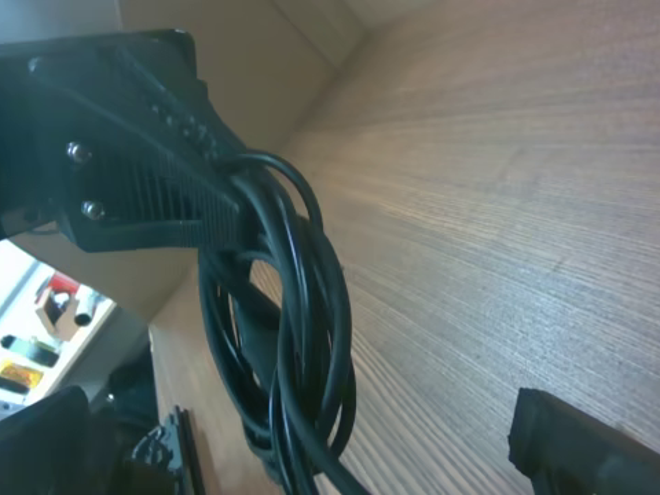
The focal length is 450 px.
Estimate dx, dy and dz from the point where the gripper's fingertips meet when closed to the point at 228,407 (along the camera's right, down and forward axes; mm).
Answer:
(-113, 152, 417)

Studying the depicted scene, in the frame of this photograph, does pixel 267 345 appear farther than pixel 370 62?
No

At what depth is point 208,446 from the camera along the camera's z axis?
499 mm

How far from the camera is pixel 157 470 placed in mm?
467

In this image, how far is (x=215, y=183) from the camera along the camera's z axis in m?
0.119

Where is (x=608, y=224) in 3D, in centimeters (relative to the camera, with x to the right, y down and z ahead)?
(18.3, -1.5, 30.0)

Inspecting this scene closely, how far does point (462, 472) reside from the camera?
27.7 centimetres

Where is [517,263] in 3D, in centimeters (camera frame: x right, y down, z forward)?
(13.8, 1.2, 33.5)

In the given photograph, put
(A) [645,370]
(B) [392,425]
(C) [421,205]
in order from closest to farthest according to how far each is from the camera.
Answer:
(A) [645,370] < (B) [392,425] < (C) [421,205]

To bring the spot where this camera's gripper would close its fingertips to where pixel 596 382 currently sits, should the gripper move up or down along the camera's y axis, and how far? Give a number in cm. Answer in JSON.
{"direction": "down", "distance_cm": 4.0}

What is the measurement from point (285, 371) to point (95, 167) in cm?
8.5

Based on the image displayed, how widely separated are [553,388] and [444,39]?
1.764 ft

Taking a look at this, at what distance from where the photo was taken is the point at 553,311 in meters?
0.294

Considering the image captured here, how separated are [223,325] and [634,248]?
0.845 feet

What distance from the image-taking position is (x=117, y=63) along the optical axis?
0.138m

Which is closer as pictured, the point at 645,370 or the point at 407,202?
the point at 645,370

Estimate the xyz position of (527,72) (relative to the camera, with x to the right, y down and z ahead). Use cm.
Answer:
(20.0, -17.8, 46.0)

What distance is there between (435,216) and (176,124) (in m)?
0.337

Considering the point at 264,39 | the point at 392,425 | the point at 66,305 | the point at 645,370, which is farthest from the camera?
the point at 66,305

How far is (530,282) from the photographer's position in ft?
1.046

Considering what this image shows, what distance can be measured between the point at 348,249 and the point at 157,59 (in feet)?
1.276

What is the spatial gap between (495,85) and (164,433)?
1.831 ft

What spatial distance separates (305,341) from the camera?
111mm

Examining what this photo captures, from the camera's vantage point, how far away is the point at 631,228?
0.288m

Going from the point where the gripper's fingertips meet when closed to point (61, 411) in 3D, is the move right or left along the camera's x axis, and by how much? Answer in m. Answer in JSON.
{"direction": "left", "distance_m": 0.045}

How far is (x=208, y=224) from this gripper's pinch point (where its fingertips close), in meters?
0.059

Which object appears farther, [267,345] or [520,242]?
[520,242]
